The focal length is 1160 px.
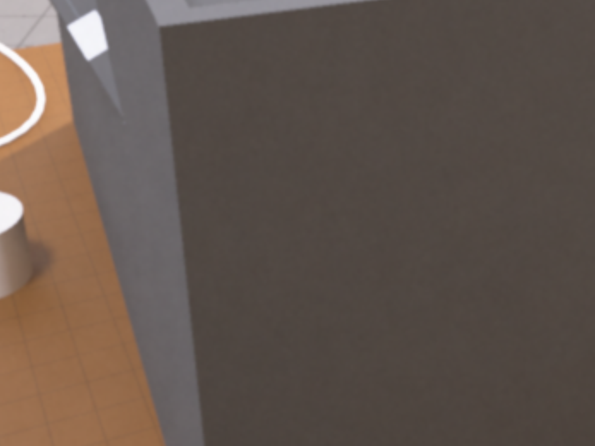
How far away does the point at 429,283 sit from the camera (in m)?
0.324

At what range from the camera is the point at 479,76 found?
29.3 centimetres

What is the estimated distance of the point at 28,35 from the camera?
81.8 cm

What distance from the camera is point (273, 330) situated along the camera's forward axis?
1.039 feet

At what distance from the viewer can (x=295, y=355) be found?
0.323 metres

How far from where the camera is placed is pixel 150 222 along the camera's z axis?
36.5 centimetres
